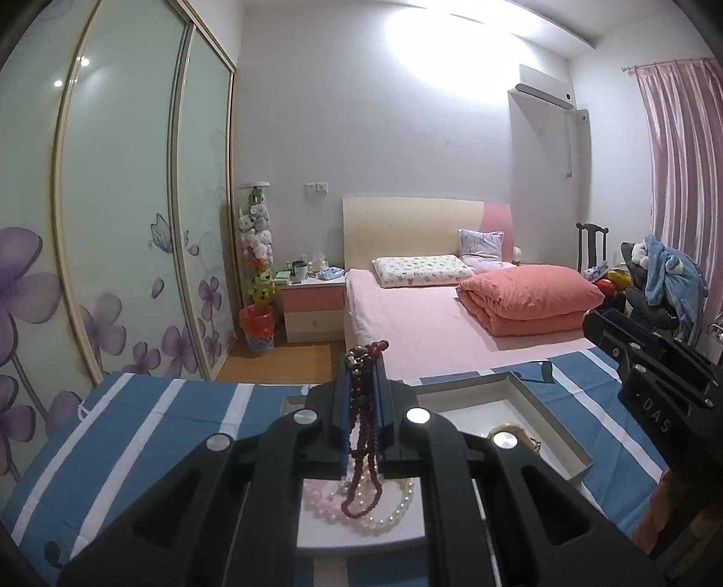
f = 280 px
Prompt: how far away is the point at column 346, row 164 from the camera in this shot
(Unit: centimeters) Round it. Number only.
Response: 203

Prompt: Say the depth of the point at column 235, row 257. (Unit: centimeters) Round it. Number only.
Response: 207

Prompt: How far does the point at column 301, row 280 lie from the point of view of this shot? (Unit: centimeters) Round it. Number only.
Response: 196

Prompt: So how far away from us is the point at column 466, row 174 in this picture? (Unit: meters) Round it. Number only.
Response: 2.13

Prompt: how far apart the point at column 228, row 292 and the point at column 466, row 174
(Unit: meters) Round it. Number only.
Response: 2.14

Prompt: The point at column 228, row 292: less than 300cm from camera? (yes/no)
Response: yes

